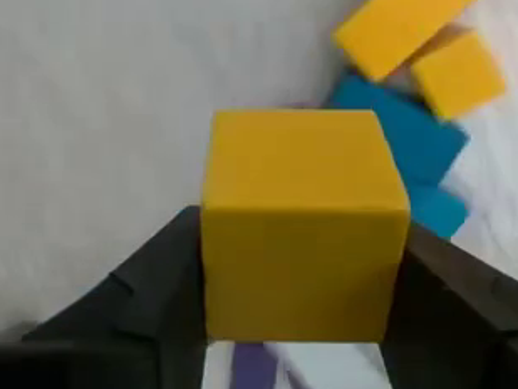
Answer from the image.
If a reach ended at the blue block near (x=428, y=141) instead of the yellow block near (x=305, y=197), which way must the arm go to fix it, left or right? left
In a depth map from this camera where larger values mean farther, would the blue block near (x=428, y=141) have a smaller value than the yellow block near (x=305, y=197)? no
With one ping from a sonar on the camera, would it pick up the echo off the blue block near (x=428, y=141) before the one off the yellow block near (x=305, y=197)? no
If you widened the canvas to add room next to the yellow block near (x=305, y=197) on the side away from the blue block near (x=428, y=141), which edge would you extend, right or left? left
